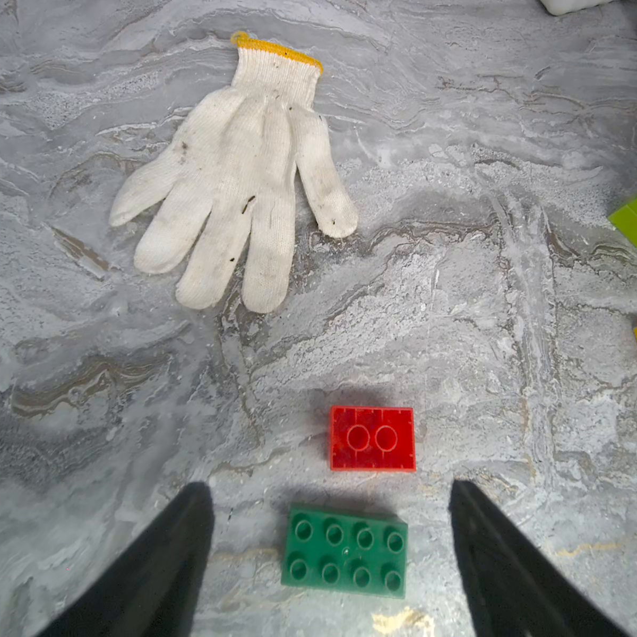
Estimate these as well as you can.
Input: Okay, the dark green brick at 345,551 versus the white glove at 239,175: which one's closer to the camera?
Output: dark green brick
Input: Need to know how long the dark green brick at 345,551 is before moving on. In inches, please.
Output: 2.5
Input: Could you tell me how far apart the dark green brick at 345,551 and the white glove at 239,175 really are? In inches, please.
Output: 9.0
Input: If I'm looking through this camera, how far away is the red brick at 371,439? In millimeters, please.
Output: 201
